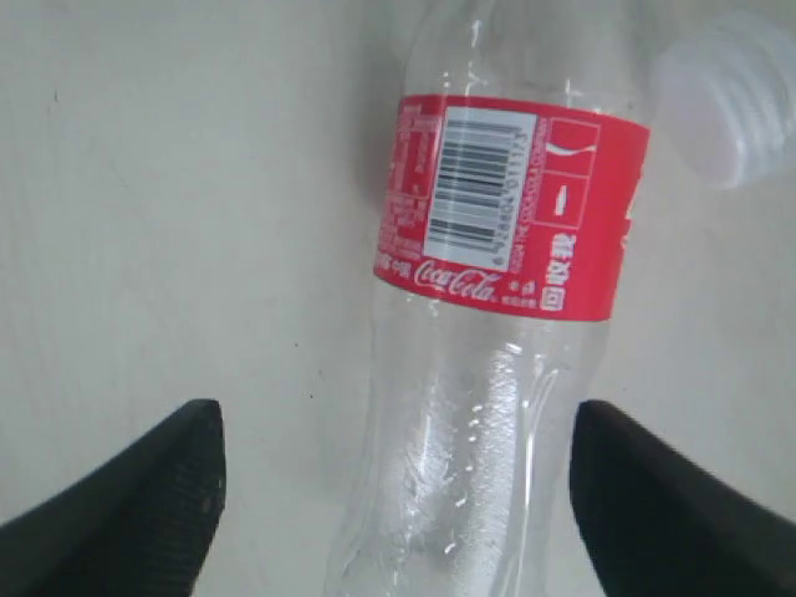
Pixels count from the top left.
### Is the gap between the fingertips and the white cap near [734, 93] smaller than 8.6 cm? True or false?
False

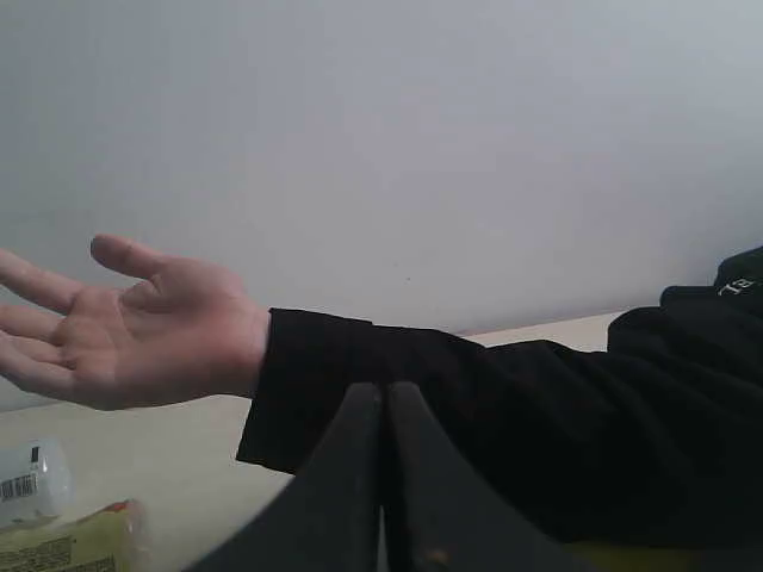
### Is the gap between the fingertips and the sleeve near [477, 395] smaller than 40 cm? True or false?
True

